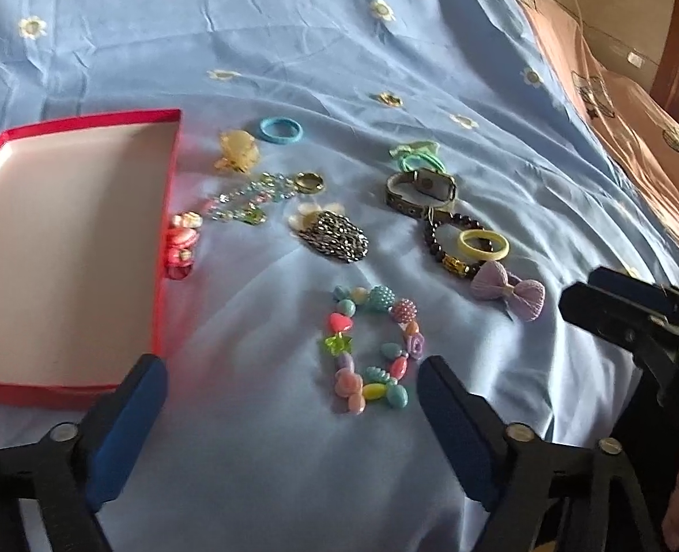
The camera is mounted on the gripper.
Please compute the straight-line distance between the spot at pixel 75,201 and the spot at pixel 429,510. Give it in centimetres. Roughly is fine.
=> 30
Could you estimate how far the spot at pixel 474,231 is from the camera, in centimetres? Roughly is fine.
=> 26
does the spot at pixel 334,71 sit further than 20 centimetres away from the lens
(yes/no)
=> yes
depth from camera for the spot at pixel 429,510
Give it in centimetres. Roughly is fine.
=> 12
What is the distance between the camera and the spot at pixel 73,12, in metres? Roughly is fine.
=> 0.31
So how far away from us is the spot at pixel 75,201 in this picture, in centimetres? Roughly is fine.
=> 22
